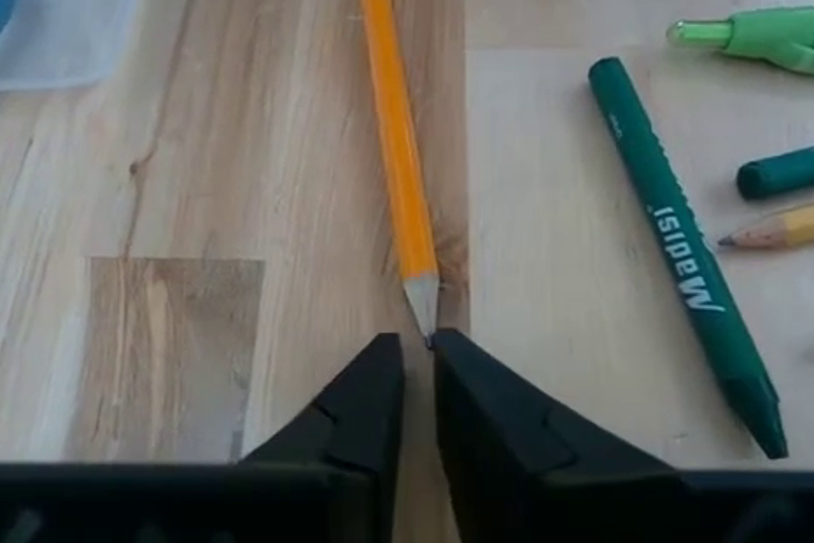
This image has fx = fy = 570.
What's the distance to the green crayon located at column 732, row 352 from the camera position in cm?

approx. 10.1 cm

The green crayon located at column 732, row 352: how long in cm?

approx. 8.6 cm

